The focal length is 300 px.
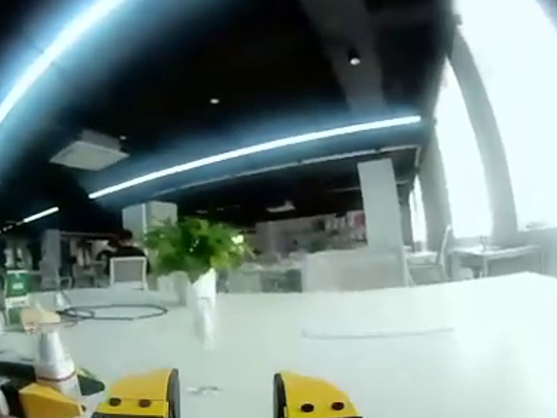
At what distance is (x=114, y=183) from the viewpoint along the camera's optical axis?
4304mm

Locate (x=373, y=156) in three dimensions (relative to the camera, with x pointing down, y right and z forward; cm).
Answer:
(-89.8, 162.1, 491.2)

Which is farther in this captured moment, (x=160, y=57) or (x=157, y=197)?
(x=157, y=197)

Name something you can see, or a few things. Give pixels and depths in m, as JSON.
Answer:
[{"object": "green plant", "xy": [193, 248], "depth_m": 0.919}, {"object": "white table", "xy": [453, 363], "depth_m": 0.321}, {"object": "pale bottle", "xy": [57, 360], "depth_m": 0.146}]

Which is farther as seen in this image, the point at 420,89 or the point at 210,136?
the point at 210,136

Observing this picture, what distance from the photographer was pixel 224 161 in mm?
4420

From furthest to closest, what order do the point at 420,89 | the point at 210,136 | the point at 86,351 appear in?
the point at 210,136
the point at 420,89
the point at 86,351

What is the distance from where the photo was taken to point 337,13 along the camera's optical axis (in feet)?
6.933

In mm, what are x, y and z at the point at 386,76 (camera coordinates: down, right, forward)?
(-1464, 1226, 2976)

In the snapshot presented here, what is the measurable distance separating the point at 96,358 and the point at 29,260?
17.543ft

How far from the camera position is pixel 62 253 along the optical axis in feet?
13.806

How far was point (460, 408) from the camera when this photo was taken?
20.6 centimetres

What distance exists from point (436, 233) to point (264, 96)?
3.295 metres

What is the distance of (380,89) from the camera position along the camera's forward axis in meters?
3.180

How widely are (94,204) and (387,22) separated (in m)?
5.138

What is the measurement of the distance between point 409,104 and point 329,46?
1.606 metres

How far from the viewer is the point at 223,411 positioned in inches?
10.49

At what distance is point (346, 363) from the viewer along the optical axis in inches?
15.72
